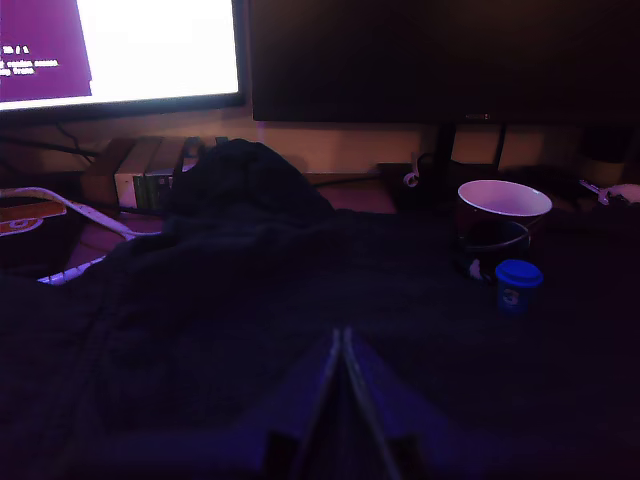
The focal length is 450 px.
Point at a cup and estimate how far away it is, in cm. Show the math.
Location: (518, 277)
Edges: (519, 260), (519, 313)
Apparent span = 313 - 260 = 53 px
True span: about 4.4 cm
Depth = focal length * true span / apparent span = 450 * 4.4 / 53 = 37.4 cm
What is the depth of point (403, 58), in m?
0.52
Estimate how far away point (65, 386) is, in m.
0.30
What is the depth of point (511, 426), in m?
0.28
